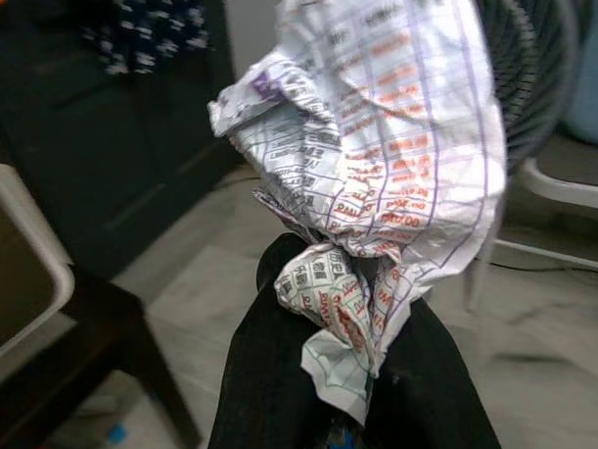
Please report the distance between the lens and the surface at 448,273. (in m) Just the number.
0.068
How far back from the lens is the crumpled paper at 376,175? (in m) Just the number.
0.068
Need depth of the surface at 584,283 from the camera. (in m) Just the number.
1.006
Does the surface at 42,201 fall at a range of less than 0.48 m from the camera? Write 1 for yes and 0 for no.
0
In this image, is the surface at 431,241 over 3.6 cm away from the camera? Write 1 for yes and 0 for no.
1
